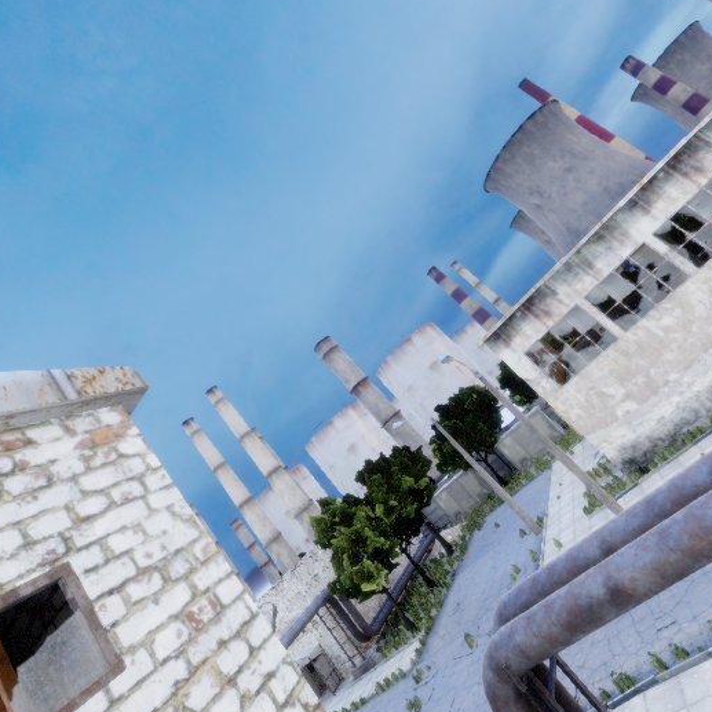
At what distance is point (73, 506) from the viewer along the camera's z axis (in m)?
4.34

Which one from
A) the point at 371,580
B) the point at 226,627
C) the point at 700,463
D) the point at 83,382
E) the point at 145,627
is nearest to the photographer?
the point at 145,627

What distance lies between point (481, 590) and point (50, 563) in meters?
27.7

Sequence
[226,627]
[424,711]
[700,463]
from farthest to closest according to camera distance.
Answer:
[424,711] → [700,463] → [226,627]

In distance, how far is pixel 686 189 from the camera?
20.9m

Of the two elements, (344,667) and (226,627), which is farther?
(344,667)

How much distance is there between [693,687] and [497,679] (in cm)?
795

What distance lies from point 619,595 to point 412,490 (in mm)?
29681

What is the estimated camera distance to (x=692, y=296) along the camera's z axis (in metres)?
21.3

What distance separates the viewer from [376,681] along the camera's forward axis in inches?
1094

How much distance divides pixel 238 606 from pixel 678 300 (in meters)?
24.0

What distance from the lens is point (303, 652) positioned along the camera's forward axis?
3322 centimetres

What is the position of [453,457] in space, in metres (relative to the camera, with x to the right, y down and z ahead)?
(10.07, 10.49, 47.42)

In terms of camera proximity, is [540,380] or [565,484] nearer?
[540,380]

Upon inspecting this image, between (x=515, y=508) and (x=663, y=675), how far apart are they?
1567cm

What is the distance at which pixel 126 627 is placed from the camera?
3935mm

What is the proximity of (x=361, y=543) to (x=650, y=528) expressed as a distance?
2677 cm

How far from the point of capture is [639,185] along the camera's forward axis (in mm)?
21261

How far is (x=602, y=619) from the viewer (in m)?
6.19

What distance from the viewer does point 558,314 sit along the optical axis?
23690 mm

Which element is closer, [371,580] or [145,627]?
[145,627]

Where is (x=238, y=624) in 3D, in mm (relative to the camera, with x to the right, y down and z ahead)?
(-1222, 2749, 4646)

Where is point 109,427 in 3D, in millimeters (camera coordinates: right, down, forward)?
(-3000, 855, 5243)
